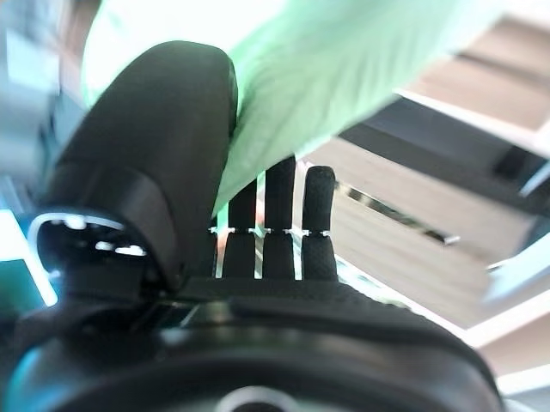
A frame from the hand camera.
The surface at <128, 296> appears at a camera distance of 5.4cm.
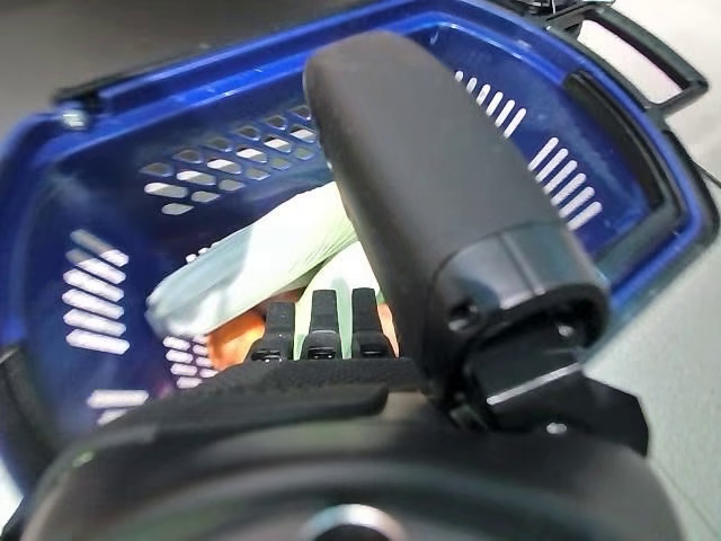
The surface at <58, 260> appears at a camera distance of 22.8cm.
